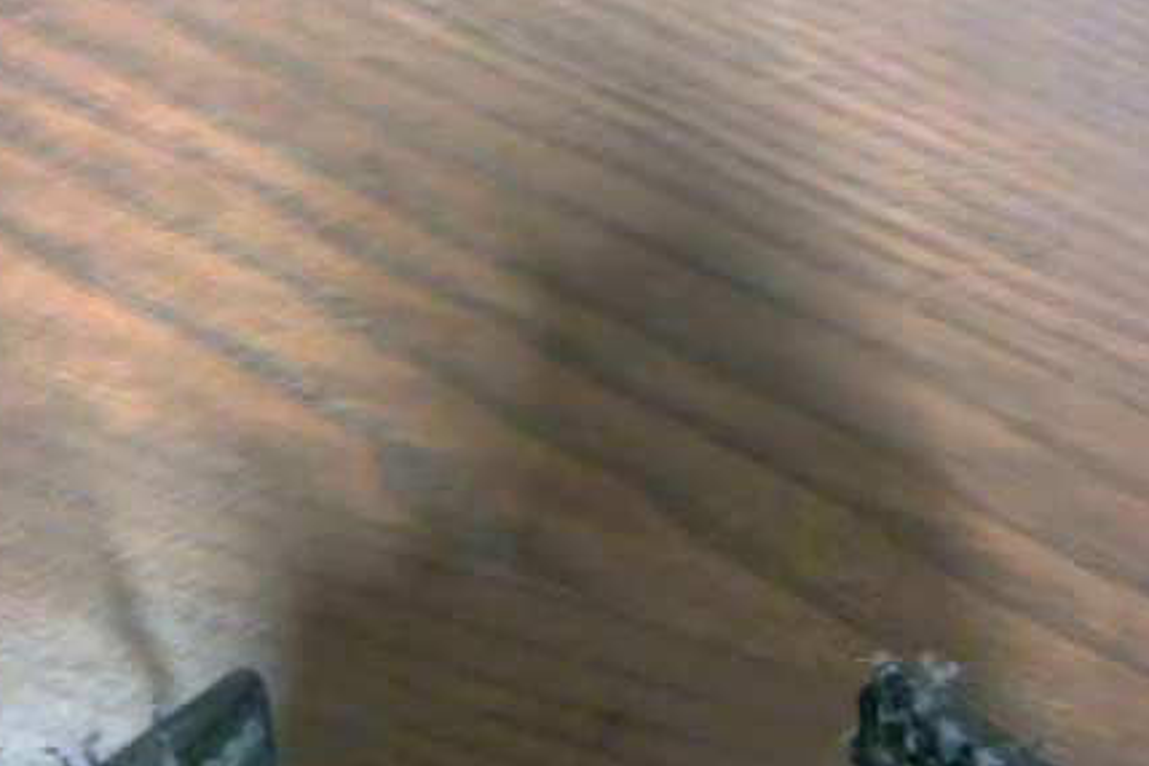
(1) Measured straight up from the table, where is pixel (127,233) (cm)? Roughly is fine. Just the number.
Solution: 0
